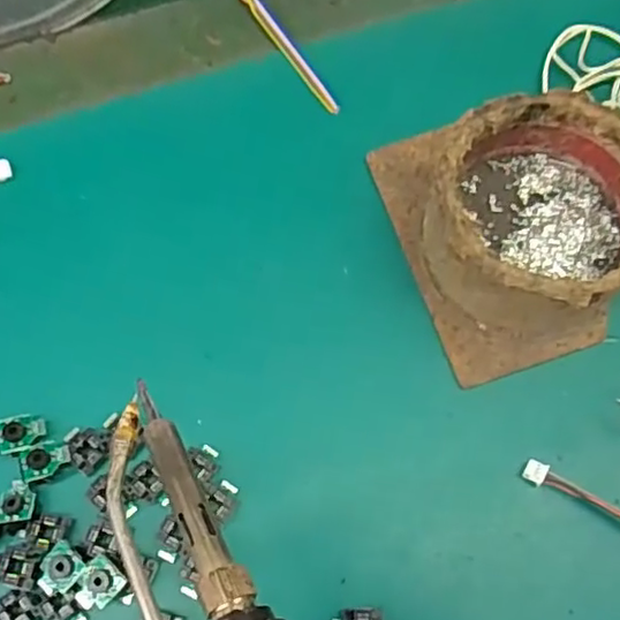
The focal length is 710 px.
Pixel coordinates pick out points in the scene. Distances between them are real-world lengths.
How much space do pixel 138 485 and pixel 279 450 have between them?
0.06 m

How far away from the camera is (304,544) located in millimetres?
260

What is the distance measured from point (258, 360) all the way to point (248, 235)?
0.179 feet

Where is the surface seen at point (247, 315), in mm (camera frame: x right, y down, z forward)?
(-26, 4, 295)

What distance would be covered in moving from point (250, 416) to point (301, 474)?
30 mm

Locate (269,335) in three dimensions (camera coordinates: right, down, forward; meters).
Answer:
(-0.017, 0.012, 0.292)

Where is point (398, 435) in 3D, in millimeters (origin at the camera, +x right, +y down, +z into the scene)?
(35, 50, 276)

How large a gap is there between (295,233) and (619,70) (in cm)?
16.0

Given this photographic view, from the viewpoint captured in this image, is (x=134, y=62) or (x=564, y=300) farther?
(x=134, y=62)

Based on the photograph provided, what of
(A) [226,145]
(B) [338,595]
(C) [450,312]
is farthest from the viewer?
(A) [226,145]

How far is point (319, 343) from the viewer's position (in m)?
0.29

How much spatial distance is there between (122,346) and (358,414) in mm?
100

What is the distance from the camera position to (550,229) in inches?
11.61

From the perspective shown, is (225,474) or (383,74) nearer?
(225,474)

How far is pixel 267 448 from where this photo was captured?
0.28 metres

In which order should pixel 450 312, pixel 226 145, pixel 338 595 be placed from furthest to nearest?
pixel 226 145 > pixel 450 312 > pixel 338 595

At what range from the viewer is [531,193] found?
307 mm

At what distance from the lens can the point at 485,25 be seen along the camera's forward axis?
342 millimetres

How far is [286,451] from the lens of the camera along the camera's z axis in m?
0.28

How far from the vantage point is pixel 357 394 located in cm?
28.3

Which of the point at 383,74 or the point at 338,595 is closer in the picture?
the point at 338,595

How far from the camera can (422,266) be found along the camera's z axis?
0.976ft

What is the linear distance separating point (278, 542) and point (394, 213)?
0.14 meters
